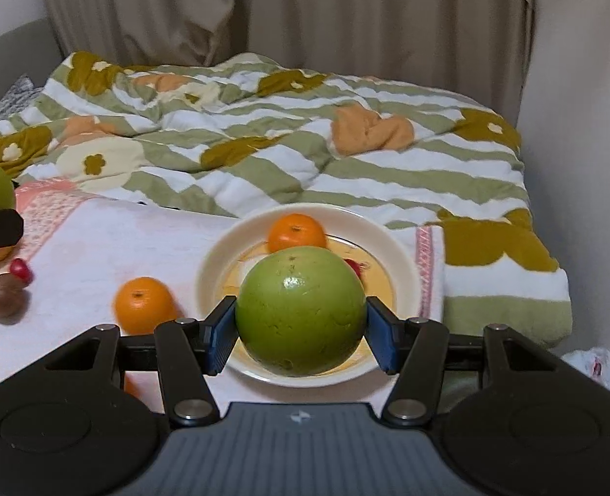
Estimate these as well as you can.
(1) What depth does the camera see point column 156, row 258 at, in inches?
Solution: about 14.9 inches
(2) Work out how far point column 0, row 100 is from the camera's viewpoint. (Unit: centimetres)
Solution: about 106.2 centimetres
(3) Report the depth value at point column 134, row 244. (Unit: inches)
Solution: about 15.5 inches
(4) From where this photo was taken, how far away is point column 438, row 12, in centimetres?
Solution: about 105.1 centimetres
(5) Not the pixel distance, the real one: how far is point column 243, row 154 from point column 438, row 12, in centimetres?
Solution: about 91.9 centimetres
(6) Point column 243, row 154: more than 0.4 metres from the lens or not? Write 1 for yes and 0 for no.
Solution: 1
